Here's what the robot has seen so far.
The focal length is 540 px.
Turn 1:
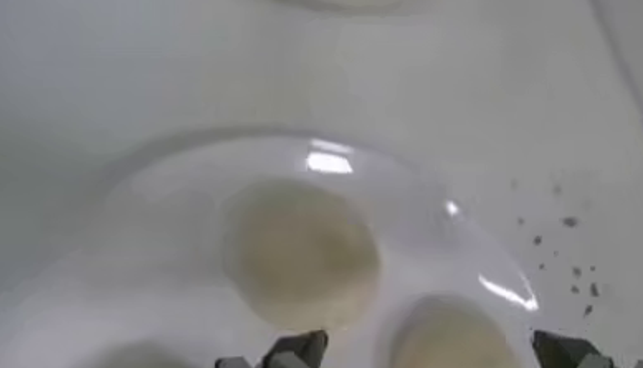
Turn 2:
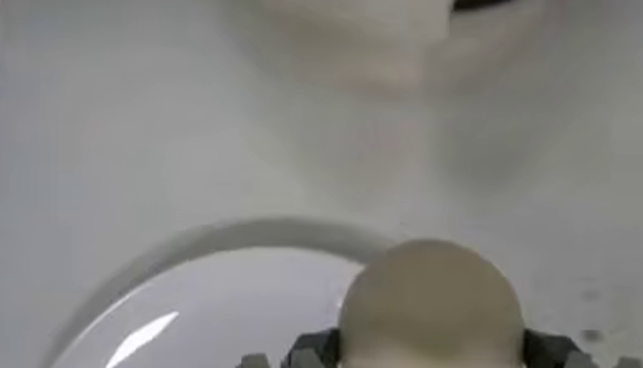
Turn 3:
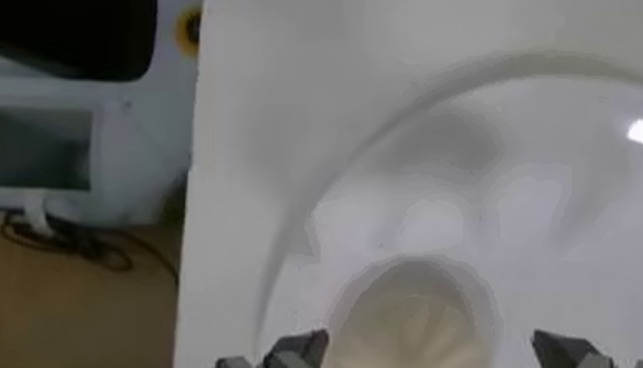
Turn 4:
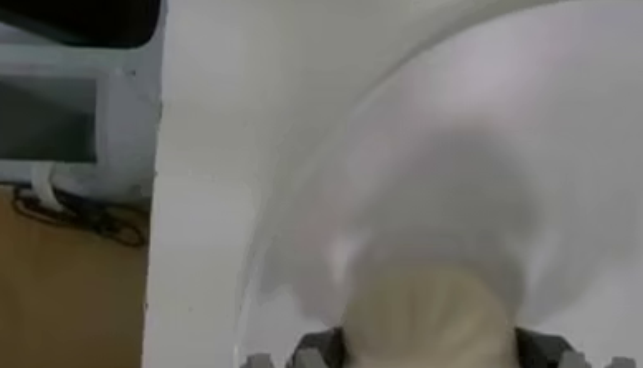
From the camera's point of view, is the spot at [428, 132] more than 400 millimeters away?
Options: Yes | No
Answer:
No
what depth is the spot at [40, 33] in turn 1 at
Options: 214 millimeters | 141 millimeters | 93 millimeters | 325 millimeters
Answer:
325 millimeters
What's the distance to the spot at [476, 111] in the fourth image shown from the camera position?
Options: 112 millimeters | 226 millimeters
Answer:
226 millimeters
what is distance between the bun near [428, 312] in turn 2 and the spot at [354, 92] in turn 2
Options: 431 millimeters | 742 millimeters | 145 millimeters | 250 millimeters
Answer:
250 millimeters
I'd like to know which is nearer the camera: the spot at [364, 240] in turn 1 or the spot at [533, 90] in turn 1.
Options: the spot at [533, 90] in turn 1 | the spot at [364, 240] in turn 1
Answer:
the spot at [364, 240] in turn 1
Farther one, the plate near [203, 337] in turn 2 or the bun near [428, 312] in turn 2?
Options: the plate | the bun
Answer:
the plate
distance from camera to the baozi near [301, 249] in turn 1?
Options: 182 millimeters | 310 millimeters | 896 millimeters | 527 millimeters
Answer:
310 millimeters
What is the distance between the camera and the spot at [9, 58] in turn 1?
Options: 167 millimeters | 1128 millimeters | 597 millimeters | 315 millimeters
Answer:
315 millimeters
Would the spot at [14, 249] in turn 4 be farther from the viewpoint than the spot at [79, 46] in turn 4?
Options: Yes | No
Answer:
Yes
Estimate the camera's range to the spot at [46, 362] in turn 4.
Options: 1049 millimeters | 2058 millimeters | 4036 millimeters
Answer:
1049 millimeters
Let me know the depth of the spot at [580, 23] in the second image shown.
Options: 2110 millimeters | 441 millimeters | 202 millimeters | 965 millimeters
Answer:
441 millimeters
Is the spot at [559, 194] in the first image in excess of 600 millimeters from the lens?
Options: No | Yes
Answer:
No
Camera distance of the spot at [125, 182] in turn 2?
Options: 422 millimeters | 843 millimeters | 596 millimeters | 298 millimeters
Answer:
422 millimeters
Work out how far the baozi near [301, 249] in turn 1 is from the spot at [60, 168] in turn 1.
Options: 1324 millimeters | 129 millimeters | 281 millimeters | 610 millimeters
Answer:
129 millimeters
